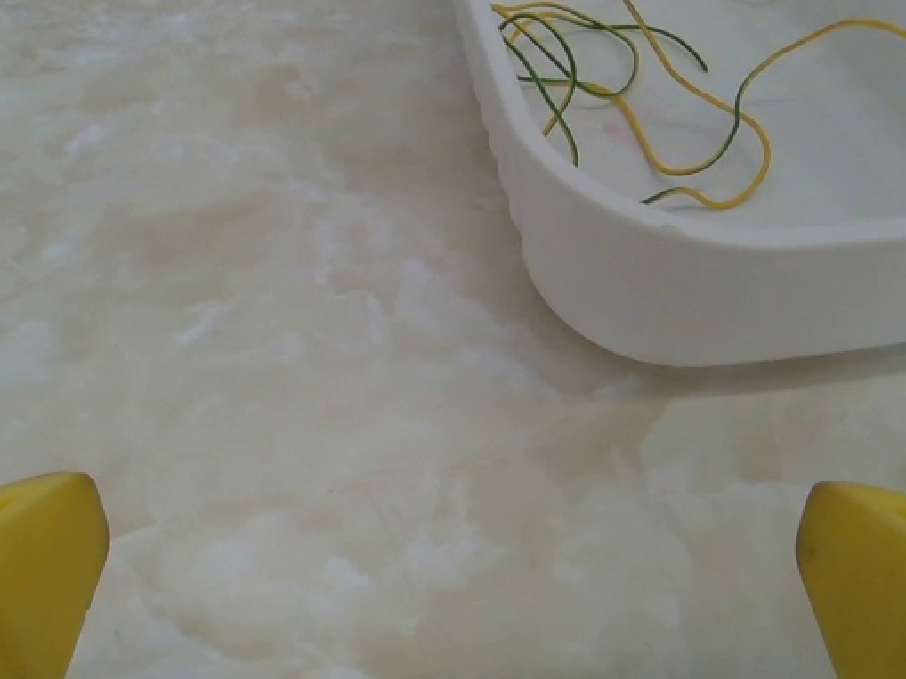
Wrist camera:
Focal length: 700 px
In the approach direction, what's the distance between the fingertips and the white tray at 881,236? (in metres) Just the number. 0.052
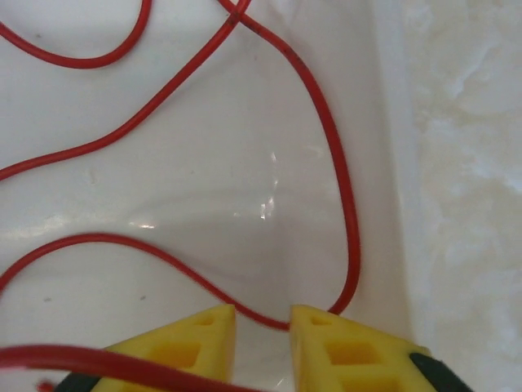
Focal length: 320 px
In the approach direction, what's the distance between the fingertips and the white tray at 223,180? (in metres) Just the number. 0.041
